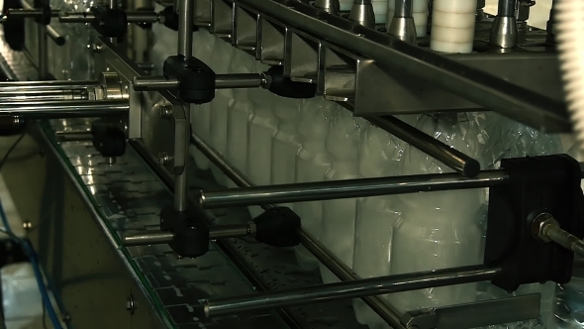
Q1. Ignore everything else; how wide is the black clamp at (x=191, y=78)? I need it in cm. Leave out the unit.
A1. 4.2

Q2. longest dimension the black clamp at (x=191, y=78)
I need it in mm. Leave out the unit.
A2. 60

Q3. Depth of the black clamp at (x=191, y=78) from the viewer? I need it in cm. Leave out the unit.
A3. 128.0

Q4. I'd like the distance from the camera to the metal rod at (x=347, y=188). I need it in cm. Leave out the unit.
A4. 111.6

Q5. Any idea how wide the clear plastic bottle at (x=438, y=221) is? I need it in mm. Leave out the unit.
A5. 74

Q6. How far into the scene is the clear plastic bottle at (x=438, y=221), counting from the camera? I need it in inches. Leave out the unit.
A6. 49.6

